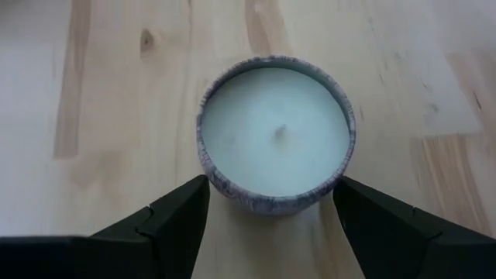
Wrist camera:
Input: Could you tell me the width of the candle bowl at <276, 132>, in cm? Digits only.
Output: 5.9
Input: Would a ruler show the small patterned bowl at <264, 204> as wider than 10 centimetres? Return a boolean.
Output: False
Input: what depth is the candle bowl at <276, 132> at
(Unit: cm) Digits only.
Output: 9.7
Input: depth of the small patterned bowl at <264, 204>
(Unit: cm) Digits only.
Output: 8.7
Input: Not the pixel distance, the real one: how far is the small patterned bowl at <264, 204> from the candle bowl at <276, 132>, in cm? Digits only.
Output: 2.8
